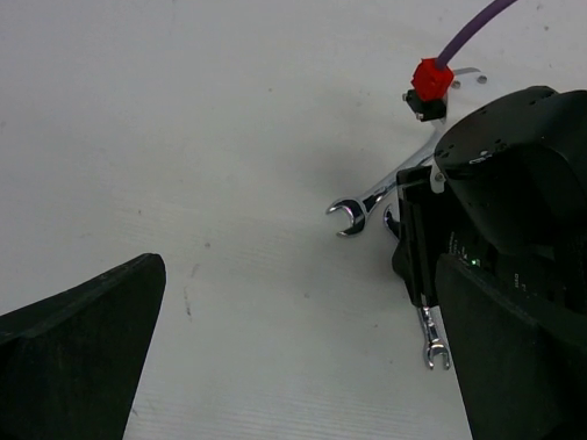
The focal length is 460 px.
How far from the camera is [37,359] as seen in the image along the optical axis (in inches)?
3.40

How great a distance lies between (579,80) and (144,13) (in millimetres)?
454

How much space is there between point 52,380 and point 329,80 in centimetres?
38.2

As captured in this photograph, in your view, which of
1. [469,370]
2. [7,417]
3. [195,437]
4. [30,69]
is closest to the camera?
[7,417]

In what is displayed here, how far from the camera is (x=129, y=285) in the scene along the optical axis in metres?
0.127

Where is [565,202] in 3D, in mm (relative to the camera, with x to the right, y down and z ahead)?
(106, -7, 170)

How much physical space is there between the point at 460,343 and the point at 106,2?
1.388 feet

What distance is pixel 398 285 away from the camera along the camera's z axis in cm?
39.4

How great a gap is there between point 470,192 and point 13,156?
34.9 cm

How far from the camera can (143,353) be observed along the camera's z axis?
13.7 cm

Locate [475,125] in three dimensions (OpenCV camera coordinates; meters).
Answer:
(0.081, -0.042, 0.198)

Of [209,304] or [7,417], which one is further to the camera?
[209,304]

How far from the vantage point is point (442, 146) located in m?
0.205

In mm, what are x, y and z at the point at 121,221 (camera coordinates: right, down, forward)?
(-137, 1, 370)

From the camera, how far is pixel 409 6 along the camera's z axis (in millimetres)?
461

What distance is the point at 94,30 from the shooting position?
1.317 ft

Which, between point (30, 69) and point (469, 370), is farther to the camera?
point (30, 69)

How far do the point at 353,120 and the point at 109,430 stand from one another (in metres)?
0.355

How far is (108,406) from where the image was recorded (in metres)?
0.114

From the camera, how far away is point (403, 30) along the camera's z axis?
1.487 feet

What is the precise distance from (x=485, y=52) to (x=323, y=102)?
0.629ft

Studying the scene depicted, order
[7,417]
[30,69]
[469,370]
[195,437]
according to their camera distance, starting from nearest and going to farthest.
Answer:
1. [7,417]
2. [469,370]
3. [195,437]
4. [30,69]

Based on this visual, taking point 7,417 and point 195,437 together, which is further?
point 195,437
